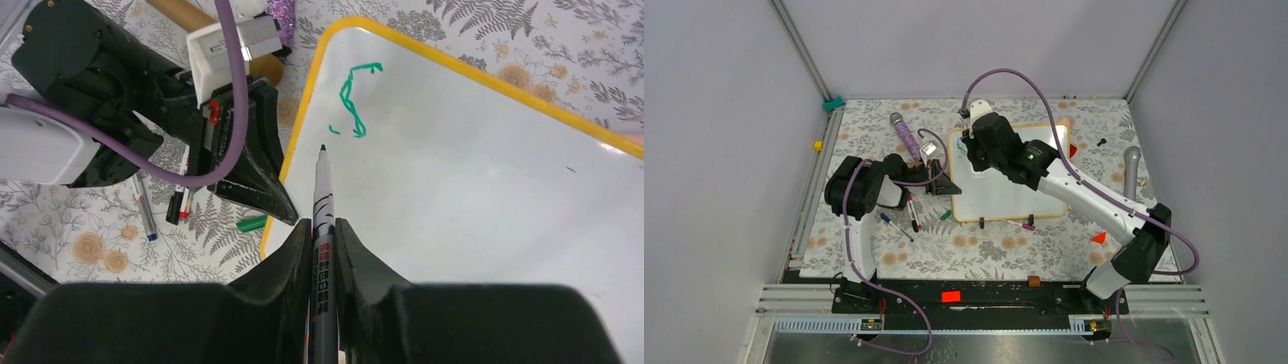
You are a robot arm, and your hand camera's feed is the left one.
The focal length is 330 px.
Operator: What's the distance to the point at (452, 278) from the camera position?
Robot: I'd estimate 291 millimeters.
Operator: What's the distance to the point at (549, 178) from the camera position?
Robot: I'd estimate 219 millimeters.
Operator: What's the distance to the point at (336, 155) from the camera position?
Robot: I'd estimate 256 millimeters.
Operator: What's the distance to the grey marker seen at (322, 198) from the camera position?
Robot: I'd estimate 149 millimeters.
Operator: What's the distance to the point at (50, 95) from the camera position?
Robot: I'd estimate 220 millimeters.
